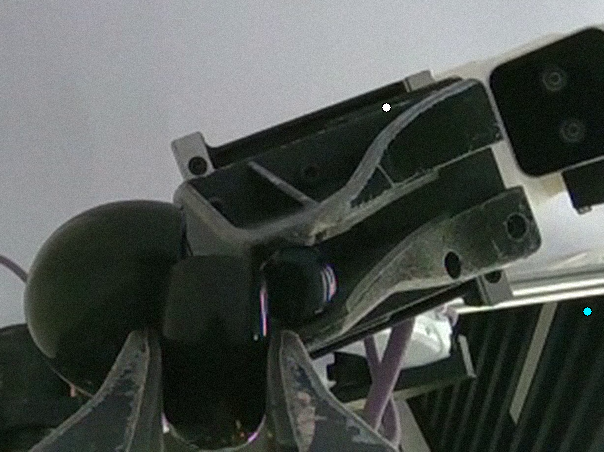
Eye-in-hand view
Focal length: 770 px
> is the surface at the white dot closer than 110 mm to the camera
No.
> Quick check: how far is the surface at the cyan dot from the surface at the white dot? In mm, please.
Roughly 2980 mm.
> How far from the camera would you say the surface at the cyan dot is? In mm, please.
That's 3004 mm.
